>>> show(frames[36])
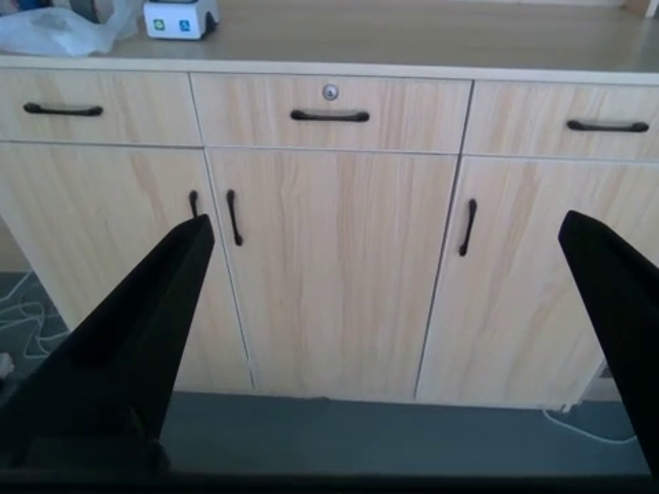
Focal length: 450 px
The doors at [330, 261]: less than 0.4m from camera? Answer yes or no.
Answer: no
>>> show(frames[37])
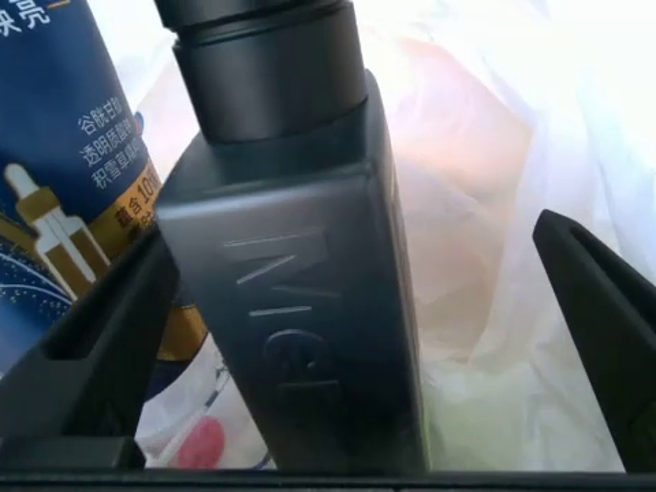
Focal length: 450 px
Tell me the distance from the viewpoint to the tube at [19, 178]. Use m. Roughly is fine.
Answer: approx. 0.09m
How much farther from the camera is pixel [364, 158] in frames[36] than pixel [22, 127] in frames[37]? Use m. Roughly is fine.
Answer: 0.65m
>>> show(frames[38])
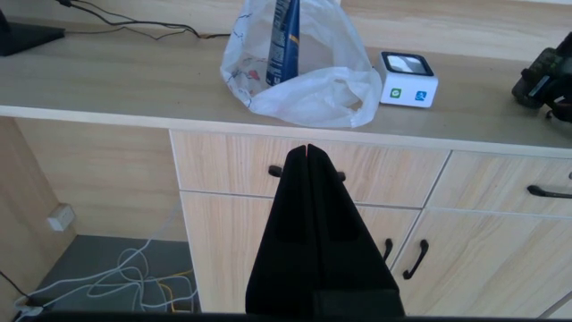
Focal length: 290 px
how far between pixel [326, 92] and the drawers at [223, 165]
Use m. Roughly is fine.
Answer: approx. 0.21m
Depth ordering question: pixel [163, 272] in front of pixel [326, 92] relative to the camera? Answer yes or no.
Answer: no
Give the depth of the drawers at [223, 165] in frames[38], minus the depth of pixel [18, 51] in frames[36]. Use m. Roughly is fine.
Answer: -0.19m
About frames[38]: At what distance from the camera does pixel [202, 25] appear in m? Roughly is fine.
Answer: approx. 0.79m
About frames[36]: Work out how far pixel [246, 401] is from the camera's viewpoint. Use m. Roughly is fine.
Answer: approx. 1.26m
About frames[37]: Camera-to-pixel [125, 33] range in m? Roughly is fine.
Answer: approx. 0.20m
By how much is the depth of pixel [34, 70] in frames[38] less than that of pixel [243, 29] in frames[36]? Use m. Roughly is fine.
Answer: 0.23m
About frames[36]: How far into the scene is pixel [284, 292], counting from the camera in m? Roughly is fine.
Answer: approx. 0.98m
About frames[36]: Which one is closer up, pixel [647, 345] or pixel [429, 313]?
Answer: pixel [647, 345]
